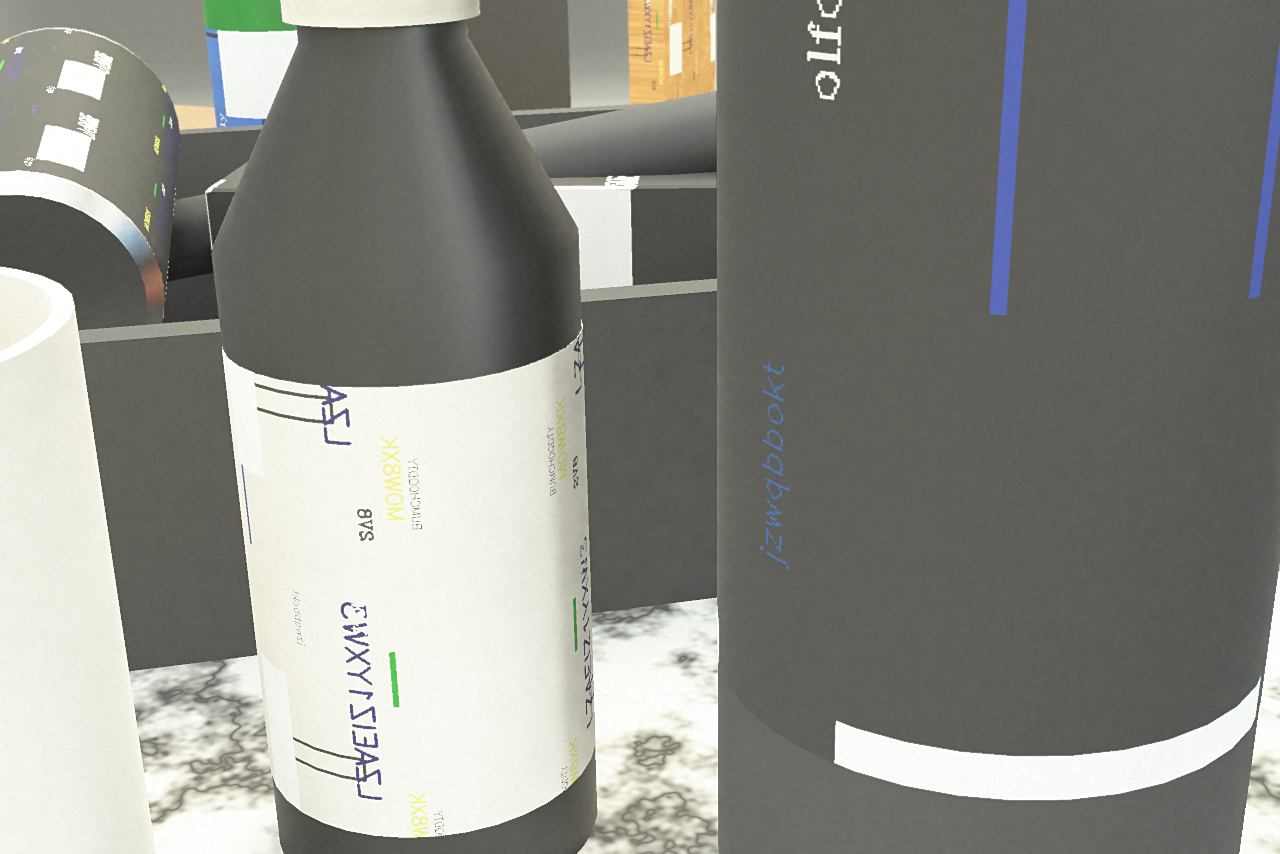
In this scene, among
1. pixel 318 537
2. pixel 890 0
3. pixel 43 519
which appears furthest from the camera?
pixel 318 537

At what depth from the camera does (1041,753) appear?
0.722ft

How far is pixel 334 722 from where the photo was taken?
254mm

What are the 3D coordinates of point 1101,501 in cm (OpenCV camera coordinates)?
(6.1, 1.0, 20.7)

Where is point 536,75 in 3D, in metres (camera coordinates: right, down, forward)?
(-0.228, -0.774, 3.468)

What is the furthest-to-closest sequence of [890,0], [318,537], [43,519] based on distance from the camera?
1. [318,537]
2. [43,519]
3. [890,0]

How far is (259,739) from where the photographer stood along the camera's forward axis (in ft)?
1.04

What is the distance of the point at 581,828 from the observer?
27.9 cm

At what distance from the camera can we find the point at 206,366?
12.81 inches

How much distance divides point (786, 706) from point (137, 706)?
15.8cm

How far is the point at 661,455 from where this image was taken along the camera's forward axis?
0.36 meters

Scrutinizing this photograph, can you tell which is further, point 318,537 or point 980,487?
point 318,537

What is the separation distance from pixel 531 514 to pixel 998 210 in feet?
0.30

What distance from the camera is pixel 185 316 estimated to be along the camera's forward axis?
0.57 metres

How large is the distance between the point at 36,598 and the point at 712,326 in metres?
0.17

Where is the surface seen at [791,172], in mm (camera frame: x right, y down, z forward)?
(20, -34, 209)

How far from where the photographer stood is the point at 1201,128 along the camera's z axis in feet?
0.63

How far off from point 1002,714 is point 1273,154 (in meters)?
0.08

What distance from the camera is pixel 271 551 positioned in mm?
250

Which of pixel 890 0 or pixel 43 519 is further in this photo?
pixel 43 519

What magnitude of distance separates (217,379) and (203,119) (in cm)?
564.6

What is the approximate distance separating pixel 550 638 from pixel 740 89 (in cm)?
9.6
